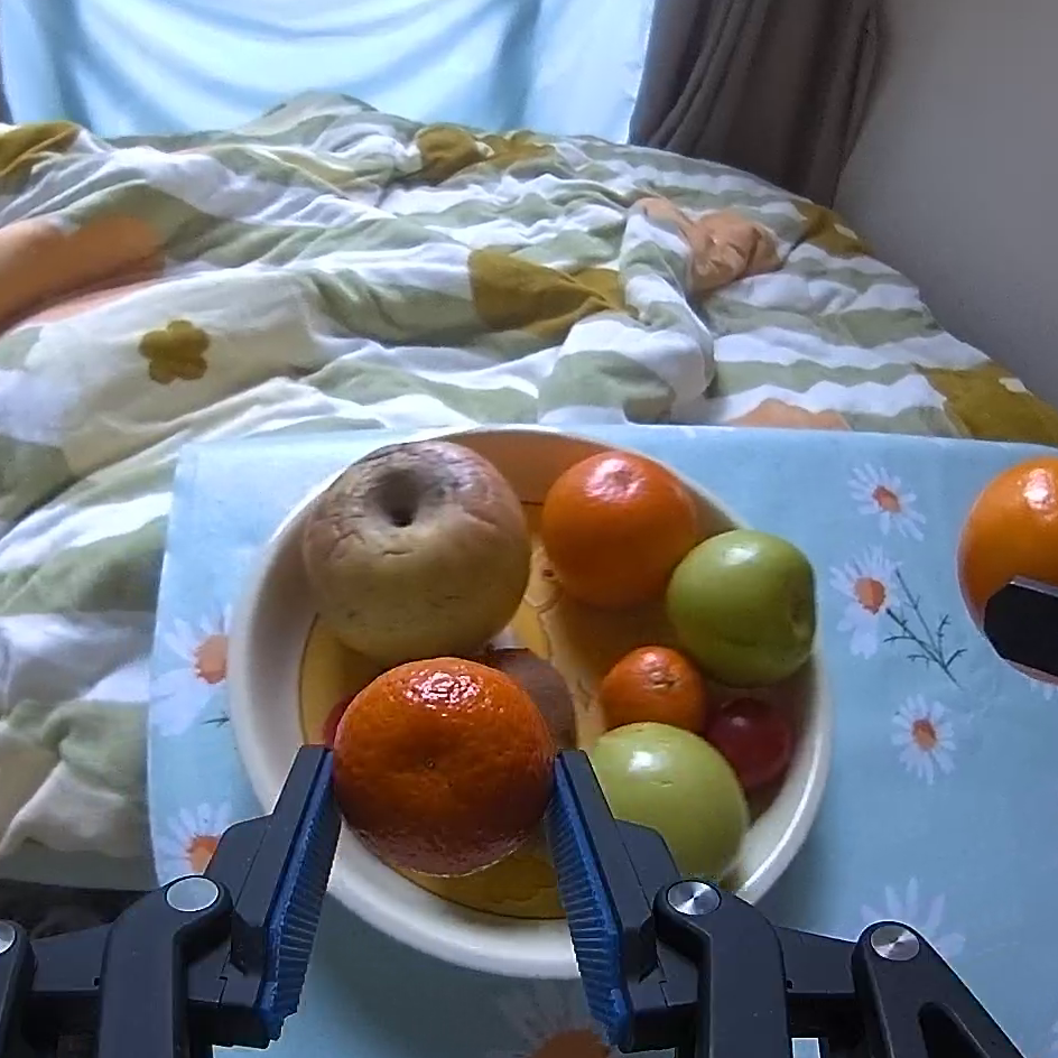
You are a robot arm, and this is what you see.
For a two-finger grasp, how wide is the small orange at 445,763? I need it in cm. 3.6 cm.
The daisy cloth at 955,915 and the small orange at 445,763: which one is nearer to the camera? The small orange.
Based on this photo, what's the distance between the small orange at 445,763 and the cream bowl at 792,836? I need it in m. 0.137 m.
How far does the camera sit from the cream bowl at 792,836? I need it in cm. 18.0 cm.
